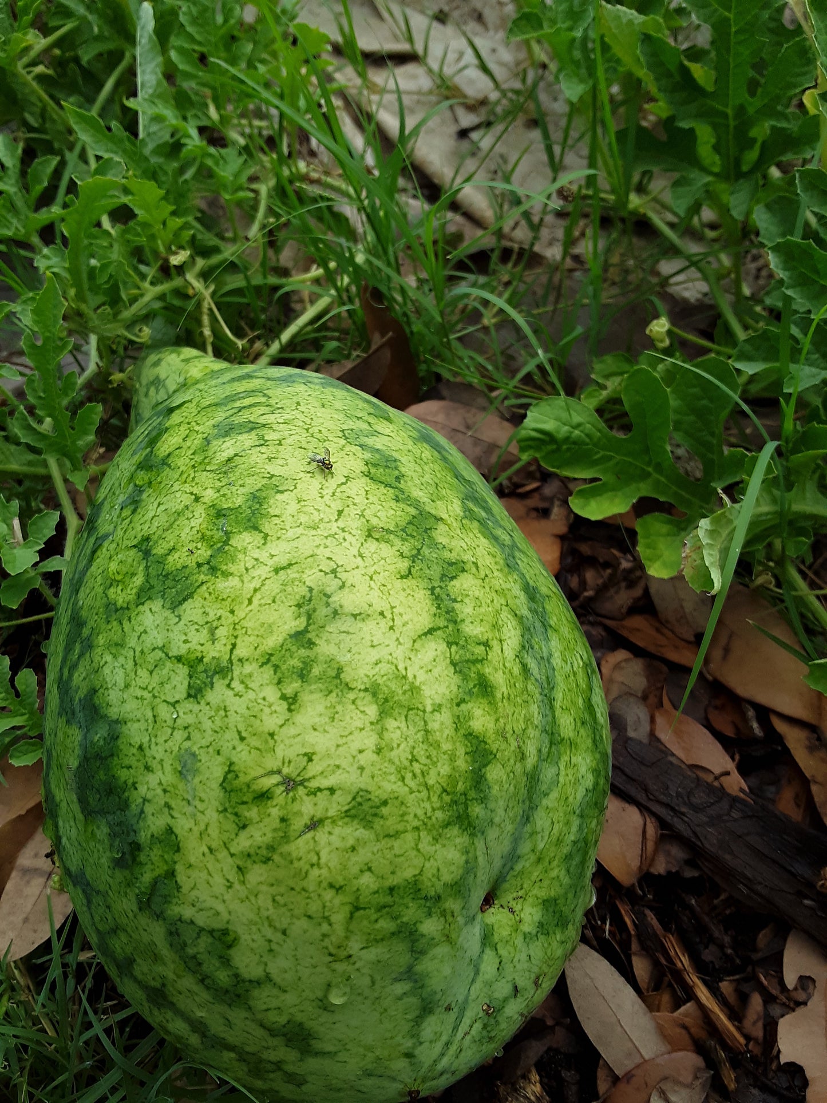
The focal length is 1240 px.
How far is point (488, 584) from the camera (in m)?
0.464
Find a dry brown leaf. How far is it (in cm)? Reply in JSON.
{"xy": [611, 1012], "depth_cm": 54.6}
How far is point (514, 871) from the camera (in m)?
0.463
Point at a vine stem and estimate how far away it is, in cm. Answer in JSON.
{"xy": [64, 505], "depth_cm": 60.1}
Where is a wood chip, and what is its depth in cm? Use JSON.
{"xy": [698, 986], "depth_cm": 55.3}
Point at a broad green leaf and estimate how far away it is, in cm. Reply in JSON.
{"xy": [611, 451], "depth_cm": 59.6}
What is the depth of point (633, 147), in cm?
64.5
